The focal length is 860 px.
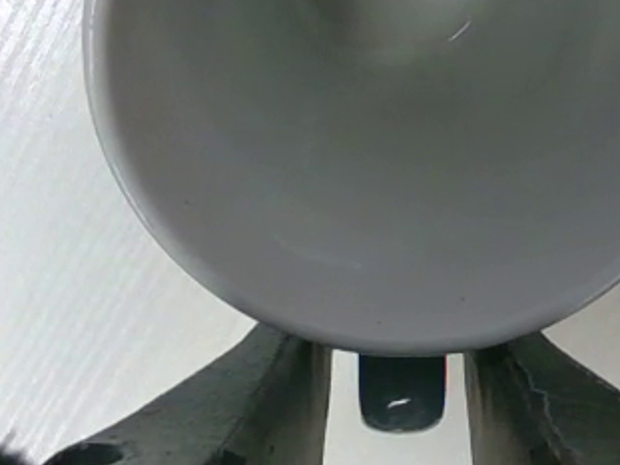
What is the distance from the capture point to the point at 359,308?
10.4 centimetres

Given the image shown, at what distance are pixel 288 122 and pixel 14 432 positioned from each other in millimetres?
132

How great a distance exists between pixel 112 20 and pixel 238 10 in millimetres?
39

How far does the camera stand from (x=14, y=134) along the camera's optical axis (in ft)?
0.619

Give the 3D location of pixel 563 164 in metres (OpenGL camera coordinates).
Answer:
(0.034, 0.009, -0.113)

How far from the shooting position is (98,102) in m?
0.092

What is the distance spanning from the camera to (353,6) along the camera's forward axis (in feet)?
0.538

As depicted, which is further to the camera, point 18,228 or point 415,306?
point 18,228

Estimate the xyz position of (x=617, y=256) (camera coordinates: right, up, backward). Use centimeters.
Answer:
(3.6, -0.3, -9.6)

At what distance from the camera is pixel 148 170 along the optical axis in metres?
0.097

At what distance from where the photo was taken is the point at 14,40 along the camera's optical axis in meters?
0.180

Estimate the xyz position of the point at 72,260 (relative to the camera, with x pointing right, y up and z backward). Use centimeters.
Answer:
(-5.2, -0.6, -20.0)

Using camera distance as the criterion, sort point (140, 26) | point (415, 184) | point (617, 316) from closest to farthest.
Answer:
point (140, 26), point (415, 184), point (617, 316)

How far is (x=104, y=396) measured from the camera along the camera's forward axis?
215 mm

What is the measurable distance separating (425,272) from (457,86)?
0.053 meters

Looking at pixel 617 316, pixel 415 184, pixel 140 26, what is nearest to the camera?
pixel 140 26

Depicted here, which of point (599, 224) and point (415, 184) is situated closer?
point (599, 224)

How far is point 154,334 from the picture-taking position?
20.7cm

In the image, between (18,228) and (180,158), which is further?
(18,228)

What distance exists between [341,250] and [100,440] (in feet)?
0.134

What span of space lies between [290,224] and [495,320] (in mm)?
29

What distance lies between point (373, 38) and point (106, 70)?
3.36 inches

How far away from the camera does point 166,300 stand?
20.3 cm
